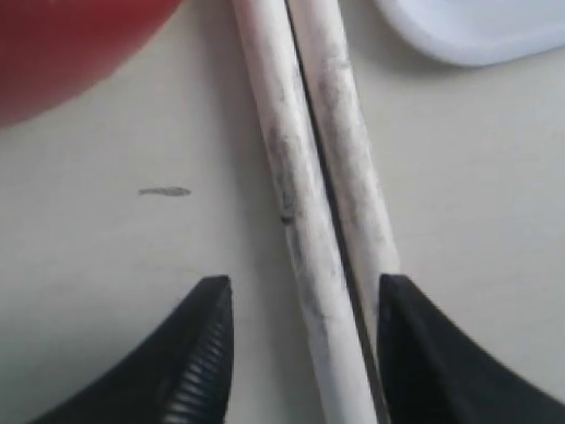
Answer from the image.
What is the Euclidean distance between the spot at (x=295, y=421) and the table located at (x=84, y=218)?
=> 3.2 inches
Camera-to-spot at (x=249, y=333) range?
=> 6.2 inches
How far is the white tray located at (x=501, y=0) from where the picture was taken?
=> 6.1 inches
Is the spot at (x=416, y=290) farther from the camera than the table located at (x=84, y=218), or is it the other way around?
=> The table located at (x=84, y=218)
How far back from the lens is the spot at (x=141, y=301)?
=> 6.0 inches
